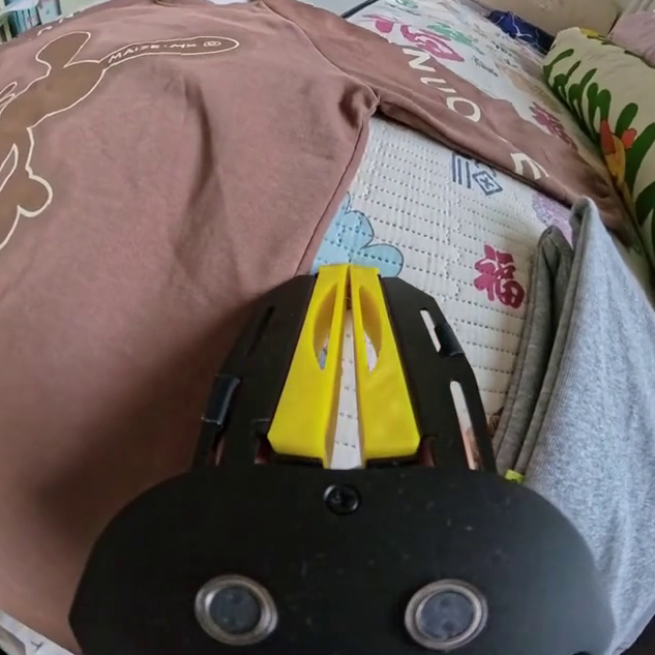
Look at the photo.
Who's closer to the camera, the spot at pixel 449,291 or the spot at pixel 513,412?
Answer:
The spot at pixel 513,412.
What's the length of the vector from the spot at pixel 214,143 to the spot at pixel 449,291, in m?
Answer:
About 0.235 m.
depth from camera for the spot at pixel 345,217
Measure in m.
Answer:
About 0.232 m.
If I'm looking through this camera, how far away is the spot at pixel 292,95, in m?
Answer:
About 0.239 m.
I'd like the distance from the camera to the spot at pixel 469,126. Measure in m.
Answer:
About 0.282 m.
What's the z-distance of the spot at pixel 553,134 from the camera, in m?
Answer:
About 0.427 m.
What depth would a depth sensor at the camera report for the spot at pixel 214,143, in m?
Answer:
About 0.202 m.
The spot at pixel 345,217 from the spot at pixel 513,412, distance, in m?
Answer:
About 0.206 m.
